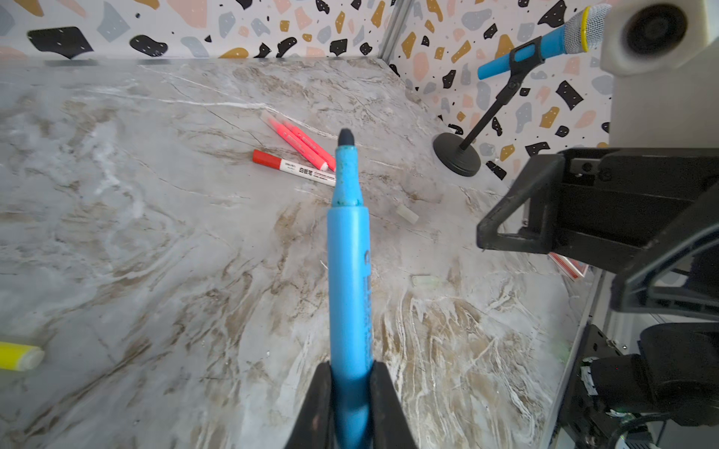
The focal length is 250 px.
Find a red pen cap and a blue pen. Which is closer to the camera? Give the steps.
Red pen cap: pixel (260, 158), depth ~ 35.1 cm
Blue pen: pixel (348, 216), depth ~ 8.5 cm
Compare the depths: 8.5 < 35.1
Closer to the camera: blue pen
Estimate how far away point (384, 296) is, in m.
0.324
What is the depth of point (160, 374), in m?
0.211
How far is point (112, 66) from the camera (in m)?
0.356
